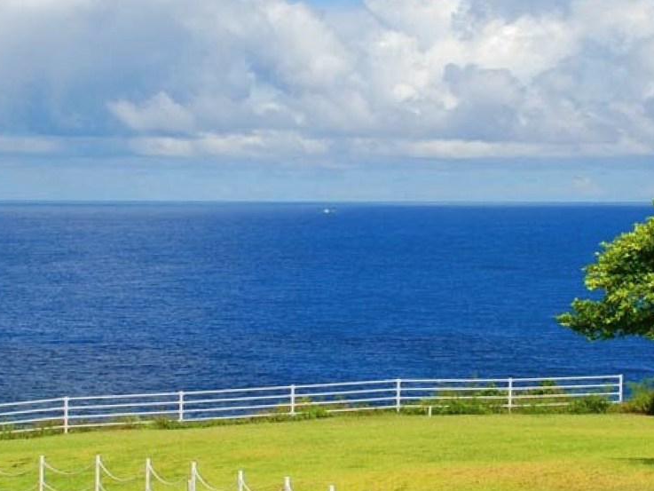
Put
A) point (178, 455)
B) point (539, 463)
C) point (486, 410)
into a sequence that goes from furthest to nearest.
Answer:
point (486, 410)
point (178, 455)
point (539, 463)

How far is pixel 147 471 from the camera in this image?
1017 inches

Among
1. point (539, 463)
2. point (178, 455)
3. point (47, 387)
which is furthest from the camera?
point (47, 387)

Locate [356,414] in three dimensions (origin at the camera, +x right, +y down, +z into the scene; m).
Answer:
(0.95, 5.47, 43.58)

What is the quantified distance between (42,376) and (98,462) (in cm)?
4685

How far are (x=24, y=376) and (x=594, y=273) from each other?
168 feet

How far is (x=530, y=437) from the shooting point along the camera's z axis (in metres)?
34.0

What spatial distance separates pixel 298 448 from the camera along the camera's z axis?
3415cm

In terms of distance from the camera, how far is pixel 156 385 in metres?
69.5

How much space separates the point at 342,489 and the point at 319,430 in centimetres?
1172

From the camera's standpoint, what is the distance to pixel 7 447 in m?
37.7

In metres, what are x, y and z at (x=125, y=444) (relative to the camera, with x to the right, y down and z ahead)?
(-5.55, 5.48, 37.03)

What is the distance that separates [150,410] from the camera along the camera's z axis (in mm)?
67238

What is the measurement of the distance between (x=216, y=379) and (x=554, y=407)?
3209cm

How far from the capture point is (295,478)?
28935 mm

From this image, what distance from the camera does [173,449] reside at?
115 feet

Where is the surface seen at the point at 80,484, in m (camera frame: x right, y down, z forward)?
(-5.52, 5.35, 30.06)

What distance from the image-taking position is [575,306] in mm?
26142

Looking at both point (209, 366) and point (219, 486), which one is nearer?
point (219, 486)

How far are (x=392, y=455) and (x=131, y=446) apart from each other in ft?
27.4

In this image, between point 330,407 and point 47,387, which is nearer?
point 330,407

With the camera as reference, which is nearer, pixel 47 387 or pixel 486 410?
pixel 486 410

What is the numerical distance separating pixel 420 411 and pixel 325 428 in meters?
5.99
